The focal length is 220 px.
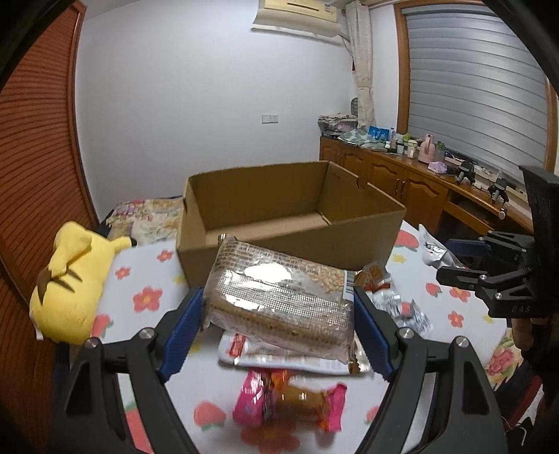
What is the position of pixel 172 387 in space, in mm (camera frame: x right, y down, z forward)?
(-115, 169, 167)

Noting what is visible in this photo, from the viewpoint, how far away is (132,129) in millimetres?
1385

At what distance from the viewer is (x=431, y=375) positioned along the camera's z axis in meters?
0.165

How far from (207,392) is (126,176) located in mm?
2035

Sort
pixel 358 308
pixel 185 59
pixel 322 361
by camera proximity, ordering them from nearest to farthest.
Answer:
pixel 358 308
pixel 322 361
pixel 185 59

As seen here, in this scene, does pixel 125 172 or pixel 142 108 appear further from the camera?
pixel 125 172

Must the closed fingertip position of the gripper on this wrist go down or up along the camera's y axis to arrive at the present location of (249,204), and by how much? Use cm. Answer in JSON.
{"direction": "up", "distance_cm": 9.0}

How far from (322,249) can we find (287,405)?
0.170 metres

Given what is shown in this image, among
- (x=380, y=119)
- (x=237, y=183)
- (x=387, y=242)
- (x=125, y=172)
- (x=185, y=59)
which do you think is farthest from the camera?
(x=380, y=119)

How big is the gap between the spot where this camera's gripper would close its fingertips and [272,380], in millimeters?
129

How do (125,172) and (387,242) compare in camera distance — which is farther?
(125,172)

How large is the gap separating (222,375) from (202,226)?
27.1 centimetres

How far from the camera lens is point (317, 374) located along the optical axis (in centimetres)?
19.2

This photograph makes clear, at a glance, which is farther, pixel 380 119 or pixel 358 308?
pixel 380 119

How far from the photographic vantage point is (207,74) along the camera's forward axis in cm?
140.3

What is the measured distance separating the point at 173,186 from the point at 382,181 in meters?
1.811

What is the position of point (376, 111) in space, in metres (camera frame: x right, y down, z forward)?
(0.970, -1.192, 1.714)

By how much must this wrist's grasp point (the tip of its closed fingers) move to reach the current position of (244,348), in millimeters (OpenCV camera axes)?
(-36, 92, 77)

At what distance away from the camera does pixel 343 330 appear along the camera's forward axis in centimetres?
8.5

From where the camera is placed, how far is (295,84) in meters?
1.715

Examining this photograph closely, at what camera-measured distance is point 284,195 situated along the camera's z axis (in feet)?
1.453

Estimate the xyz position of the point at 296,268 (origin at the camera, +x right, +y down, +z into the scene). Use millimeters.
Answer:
(10, 18, 107)

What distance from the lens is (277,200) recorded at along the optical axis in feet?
1.457

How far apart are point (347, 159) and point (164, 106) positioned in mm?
1703

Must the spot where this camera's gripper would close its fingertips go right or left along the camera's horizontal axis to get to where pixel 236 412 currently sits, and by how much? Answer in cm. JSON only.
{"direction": "left", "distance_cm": 4.1}

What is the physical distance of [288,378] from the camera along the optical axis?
0.186 metres

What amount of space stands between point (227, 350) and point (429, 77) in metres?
2.105
